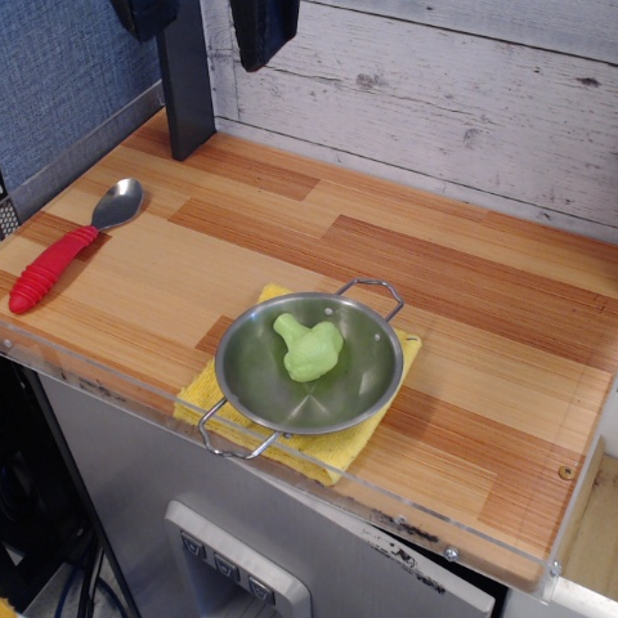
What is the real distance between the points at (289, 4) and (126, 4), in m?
0.07
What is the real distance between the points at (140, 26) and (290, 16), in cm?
6.4
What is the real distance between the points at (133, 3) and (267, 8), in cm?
5.9
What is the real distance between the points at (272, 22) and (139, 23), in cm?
5.9
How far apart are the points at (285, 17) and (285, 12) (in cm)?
0.2
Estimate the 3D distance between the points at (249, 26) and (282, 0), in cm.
2.3
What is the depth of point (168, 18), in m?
0.33
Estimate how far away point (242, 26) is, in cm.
28.0
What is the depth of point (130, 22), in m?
0.31
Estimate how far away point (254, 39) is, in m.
0.28
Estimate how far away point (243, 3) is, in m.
0.27
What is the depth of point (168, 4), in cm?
32.4
